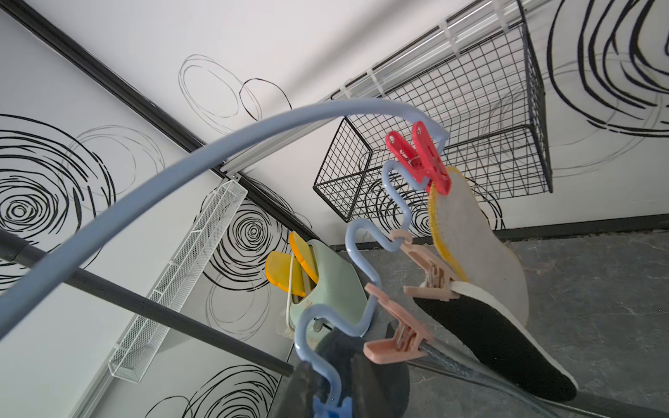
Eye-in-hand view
Is it the case that pixel <587, 34> is closer to the camera than pixel <120, 338>?
yes
So how far away from us is pixel <536, 62> in this picture? Spell it out.
thirteen inches
Pick the nearer of pixel <47, 120> and pixel <130, 212>.
pixel <130, 212>
how far away is pixel <256, 117> from the camera in this shot
Spell it out.
twenty-four inches
